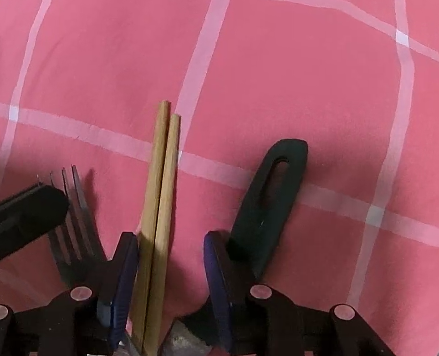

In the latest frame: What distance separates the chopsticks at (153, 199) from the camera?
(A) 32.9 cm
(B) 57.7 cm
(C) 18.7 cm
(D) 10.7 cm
D
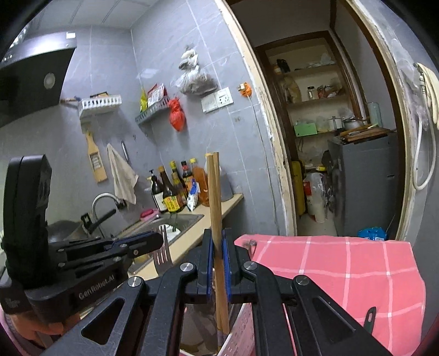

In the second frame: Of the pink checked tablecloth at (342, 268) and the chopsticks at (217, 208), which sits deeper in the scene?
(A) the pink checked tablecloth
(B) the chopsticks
A
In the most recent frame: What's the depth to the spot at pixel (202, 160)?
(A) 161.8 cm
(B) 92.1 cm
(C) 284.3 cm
B
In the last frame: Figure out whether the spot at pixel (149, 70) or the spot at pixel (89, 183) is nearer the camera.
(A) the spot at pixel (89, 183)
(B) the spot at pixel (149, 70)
A
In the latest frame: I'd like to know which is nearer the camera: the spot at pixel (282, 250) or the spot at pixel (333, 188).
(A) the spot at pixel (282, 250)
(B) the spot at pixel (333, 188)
A
